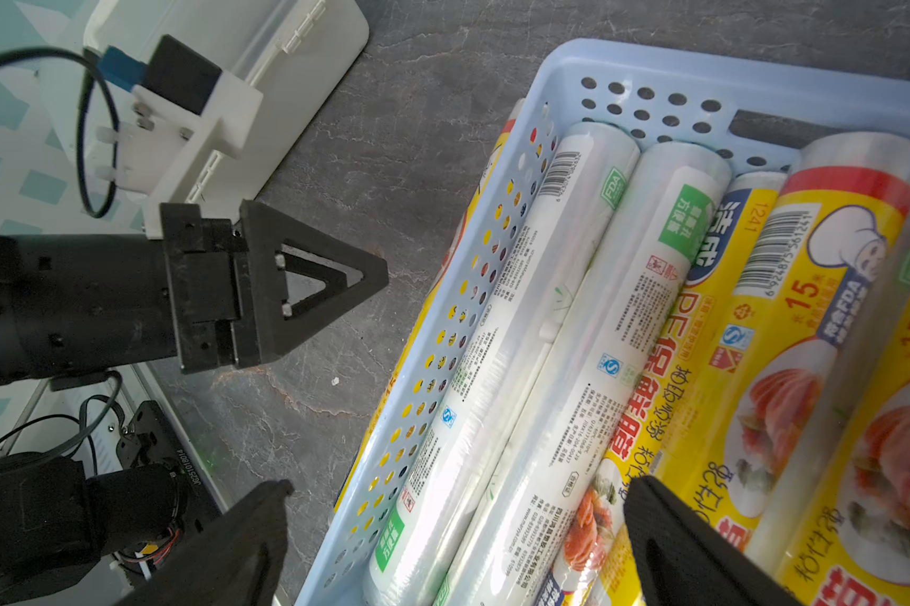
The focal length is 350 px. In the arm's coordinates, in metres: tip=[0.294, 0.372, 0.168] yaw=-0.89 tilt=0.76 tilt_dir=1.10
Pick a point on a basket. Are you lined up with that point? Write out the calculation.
Basket: at (747, 108)
Spot straight below the gripper: (528, 450)
Error right in the picture: about 0.111 m
Error up in the picture: about 0.148 m
Picture right, in the arm's axes = (cos(yaw), sin(yaw)) = (cos(-0.89), sin(-0.89)) = (0.629, -0.777)
Picture up, in the arm's axes = (-sin(yaw), cos(yaw)) = (0.777, 0.629)
Move = error right * picture right + error up * picture up = 0.111 * (0.629, -0.777) + 0.148 * (0.777, 0.629) = (0.185, 0.007) m
Goal = tip + move = (0.294, 0.372) + (0.185, 0.007) = (0.479, 0.379) m
Length of the move = sqrt(0.185^2 + 0.007^2) = 0.185 m
Lined up (within 0.02 m)? 0.185 >= 0.02, so no
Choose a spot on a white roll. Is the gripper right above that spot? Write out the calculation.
White roll: at (596, 156)
Spot straight below the gripper: (528, 450)
Error right in the picture: about 0.046 m
Error up in the picture: about 0.154 m
Picture right, in the arm's axes = (cos(yaw), sin(yaw)) = (cos(-0.89), sin(-0.89)) = (0.629, -0.777)
Picture up, in the arm's axes = (-sin(yaw), cos(yaw)) = (0.777, 0.629)
Move = error right * picture right + error up * picture up = 0.046 * (0.629, -0.777) + 0.154 * (0.777, 0.629) = (0.149, 0.061) m
Goal = tip + move = (0.294, 0.372) + (0.149, 0.061) = (0.443, 0.433) m
Length of the move = sqrt(0.149^2 + 0.061^2) = 0.161 m
Lined up (within 0.02 m)? 0.161 >= 0.02, so no
